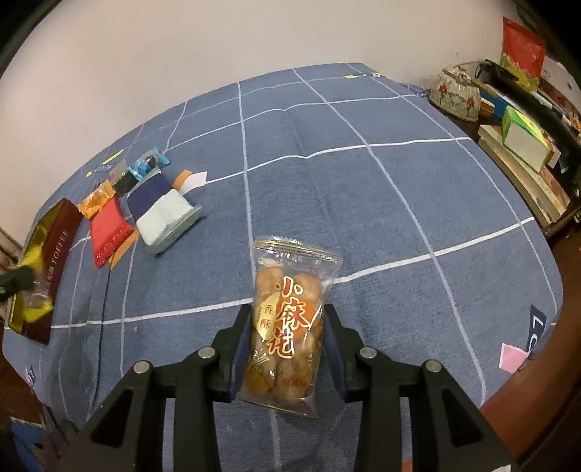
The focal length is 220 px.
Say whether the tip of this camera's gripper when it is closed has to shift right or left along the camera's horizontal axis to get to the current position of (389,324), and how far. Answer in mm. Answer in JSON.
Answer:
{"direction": "right", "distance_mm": 60}

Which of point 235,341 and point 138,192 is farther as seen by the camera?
point 138,192

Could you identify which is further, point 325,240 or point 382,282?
point 325,240

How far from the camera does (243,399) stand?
9.7cm

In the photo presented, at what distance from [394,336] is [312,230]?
3.58 inches

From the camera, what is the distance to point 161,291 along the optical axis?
0.513ft

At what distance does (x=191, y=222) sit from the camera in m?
0.179

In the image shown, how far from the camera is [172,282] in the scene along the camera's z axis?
15.9cm

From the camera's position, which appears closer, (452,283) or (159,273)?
(452,283)

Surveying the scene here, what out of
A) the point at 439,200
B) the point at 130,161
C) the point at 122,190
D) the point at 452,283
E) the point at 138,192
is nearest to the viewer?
the point at 452,283

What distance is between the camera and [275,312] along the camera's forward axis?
0.108m

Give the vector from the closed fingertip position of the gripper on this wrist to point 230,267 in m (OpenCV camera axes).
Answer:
(-0.041, -0.025, 0.026)

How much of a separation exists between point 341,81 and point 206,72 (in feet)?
0.978

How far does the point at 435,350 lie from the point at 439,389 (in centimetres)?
6.4

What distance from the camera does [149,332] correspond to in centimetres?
14.0

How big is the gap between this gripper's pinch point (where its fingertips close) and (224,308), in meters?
0.043

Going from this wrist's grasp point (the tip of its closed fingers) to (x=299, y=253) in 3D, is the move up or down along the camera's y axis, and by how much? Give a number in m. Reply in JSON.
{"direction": "up", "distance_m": 0.035}

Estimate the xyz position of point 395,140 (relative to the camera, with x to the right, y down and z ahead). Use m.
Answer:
(0.117, -0.118, 0.197)

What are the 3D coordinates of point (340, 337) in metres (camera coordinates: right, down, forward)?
(0.023, 0.037, 0.089)

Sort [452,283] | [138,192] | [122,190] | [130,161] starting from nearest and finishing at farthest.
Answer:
[452,283], [138,192], [122,190], [130,161]

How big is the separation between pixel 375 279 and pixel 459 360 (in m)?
0.080

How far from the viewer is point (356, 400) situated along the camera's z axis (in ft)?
0.213

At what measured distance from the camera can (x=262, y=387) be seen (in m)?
0.094

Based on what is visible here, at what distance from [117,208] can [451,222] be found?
0.351 m

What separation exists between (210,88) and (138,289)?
1.546ft

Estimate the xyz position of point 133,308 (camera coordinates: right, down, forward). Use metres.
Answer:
(-0.130, 0.048, 0.153)

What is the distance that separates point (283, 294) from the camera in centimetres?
11.3
